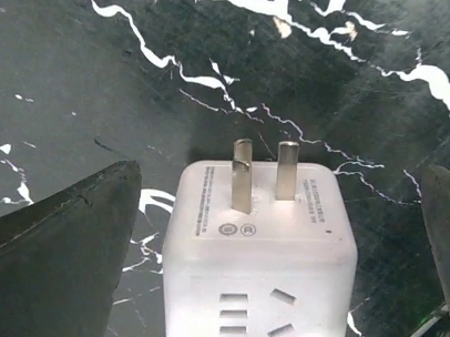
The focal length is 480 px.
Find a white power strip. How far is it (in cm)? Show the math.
Location: (261, 246)
Opposite edges: (163, 259), (356, 259)
Apparent size = 356 - 163 = 193 px
Actual size ~ 5.6 cm
Distance = focal length * actual size / apparent size = 480 * 5.6 / 193 = 13.9 cm
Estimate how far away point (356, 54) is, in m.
0.170
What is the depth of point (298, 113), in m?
0.178
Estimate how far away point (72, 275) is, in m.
0.105
